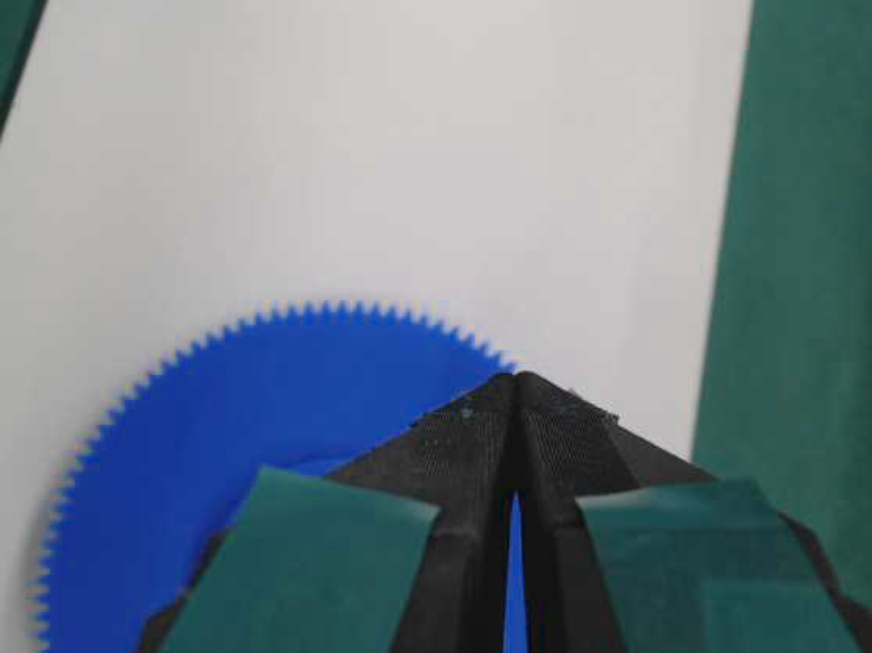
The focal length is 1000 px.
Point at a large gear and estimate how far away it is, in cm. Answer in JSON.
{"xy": [293, 389], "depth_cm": 25.8}
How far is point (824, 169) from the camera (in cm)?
30.2
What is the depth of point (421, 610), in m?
0.073
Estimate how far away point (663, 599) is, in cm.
7.4
